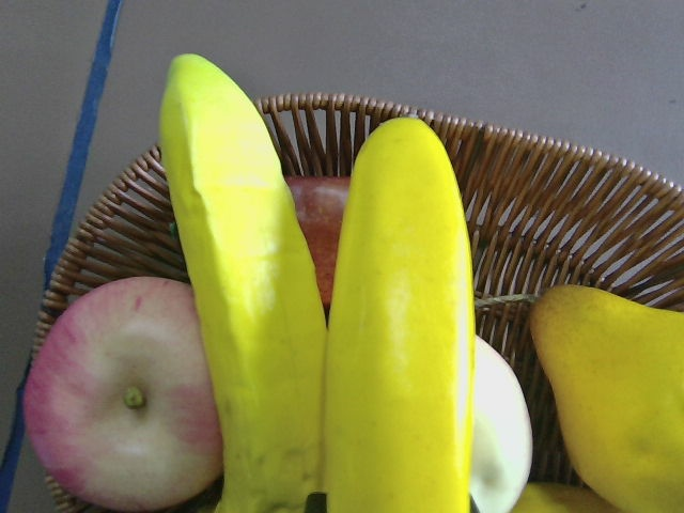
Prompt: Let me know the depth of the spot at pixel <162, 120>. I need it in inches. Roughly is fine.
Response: The depth is 6 in.

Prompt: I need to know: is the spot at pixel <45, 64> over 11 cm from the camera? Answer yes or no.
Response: yes

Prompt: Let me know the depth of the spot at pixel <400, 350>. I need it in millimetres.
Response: 121 mm, roughly.

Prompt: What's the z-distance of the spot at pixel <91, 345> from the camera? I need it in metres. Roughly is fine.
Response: 0.16 m or so.

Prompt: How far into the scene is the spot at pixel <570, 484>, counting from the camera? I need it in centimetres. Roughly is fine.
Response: Close to 21 cm.

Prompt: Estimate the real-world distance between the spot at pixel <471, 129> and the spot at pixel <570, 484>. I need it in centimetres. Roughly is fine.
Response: Around 16 cm.

